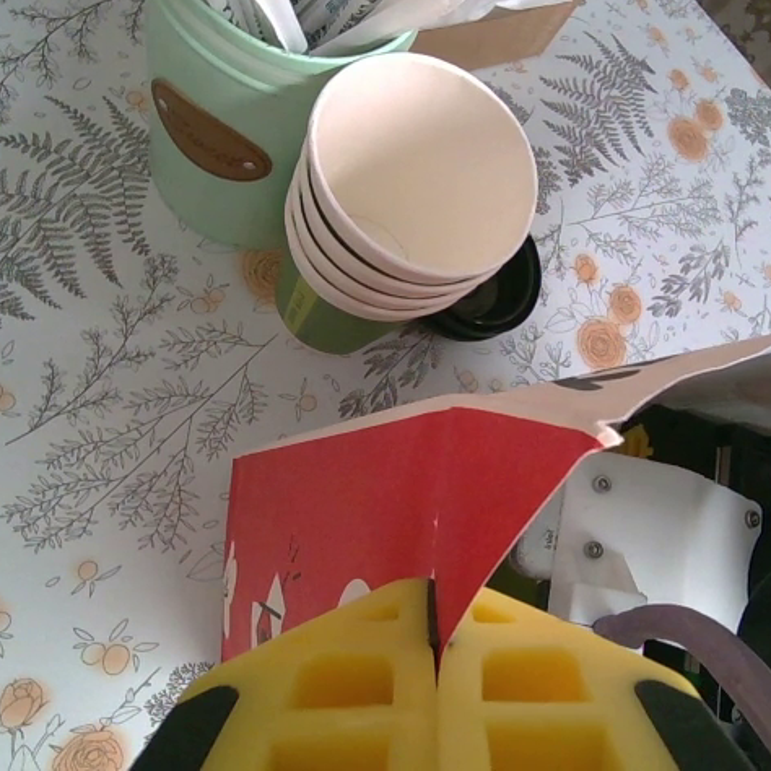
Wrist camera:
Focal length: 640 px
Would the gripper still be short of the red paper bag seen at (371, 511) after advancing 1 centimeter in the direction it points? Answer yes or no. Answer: Yes.
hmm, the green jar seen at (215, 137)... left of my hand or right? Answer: left
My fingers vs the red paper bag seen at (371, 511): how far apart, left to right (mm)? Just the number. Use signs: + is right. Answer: -11
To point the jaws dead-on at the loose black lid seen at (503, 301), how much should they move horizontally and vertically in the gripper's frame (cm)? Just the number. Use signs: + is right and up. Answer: +4.6, -5.3
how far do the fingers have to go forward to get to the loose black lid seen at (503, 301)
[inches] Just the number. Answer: 11.8
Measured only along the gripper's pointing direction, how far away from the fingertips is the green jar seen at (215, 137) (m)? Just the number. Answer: 0.214
